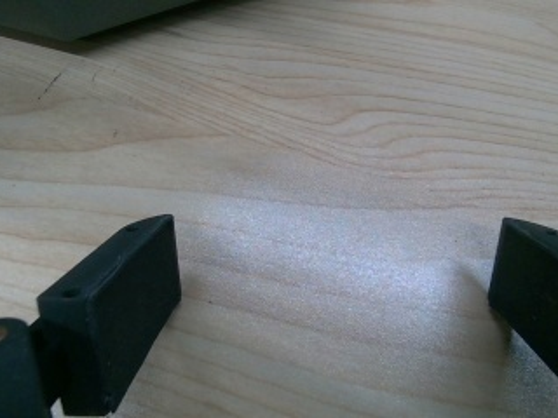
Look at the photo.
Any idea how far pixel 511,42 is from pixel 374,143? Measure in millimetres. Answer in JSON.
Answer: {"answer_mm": 45}
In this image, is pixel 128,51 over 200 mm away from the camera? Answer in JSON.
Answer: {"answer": false}
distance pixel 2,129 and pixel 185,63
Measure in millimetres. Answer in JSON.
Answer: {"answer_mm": 36}
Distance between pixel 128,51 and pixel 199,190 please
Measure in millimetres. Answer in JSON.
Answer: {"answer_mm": 40}
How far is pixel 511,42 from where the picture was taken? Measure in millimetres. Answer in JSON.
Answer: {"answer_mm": 81}
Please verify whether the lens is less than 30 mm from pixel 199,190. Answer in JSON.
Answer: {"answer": false}
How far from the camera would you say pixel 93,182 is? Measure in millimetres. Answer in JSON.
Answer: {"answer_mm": 66}
